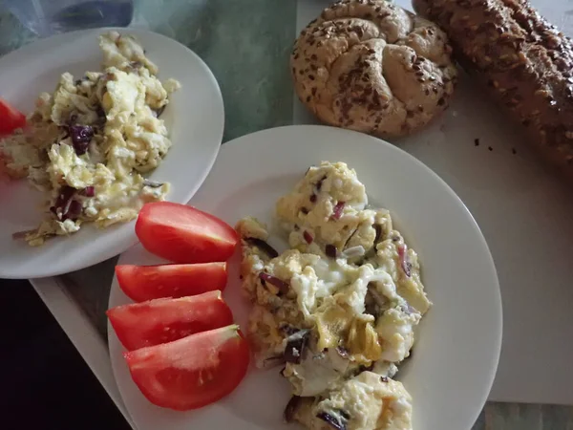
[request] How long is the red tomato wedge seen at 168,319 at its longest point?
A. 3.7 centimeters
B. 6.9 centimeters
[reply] B
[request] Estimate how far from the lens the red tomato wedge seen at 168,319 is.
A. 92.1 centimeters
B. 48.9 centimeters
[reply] B
